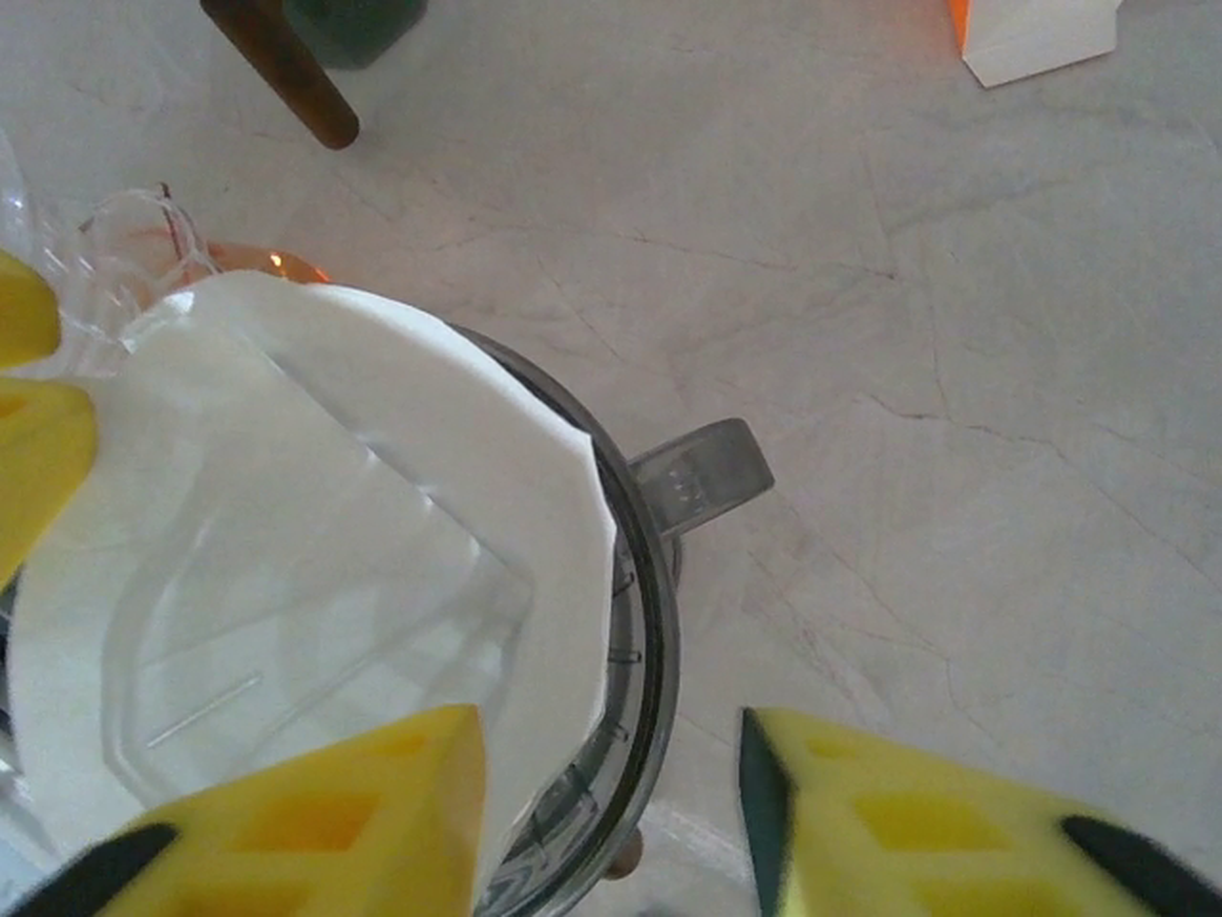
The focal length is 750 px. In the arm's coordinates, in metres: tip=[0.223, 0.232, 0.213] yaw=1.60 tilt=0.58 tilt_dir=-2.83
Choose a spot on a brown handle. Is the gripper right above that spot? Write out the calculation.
Brown handle: pixel (298, 86)
Where the gripper would land: (636, 710)
Error right in the picture ≈ -0.144 m
Error up in the picture ≈ 0.195 m
Picture right, in the arm's axes = (cos(yaw), sin(yaw)) = (cos(1.60), sin(1.60)) = (-0.029, 1.000)
Picture up, in the arm's axes = (-sin(yaw), cos(yaw)) = (-1.000, -0.029)
Move = error right · picture right + error up · picture up = -0.144 · (-0.029, 1.000) + 0.195 · (-1.000, -0.029) = (-0.191, -0.150) m
Goal = tip + move = (0.223, 0.232) + (-0.191, -0.150) = (0.032, 0.082) m
Distance to move = √((-0.191)² + (-0.150)²) = 0.243 m
Lined up (within 0.02 m)? 0.243 ≥ 0.02, so no
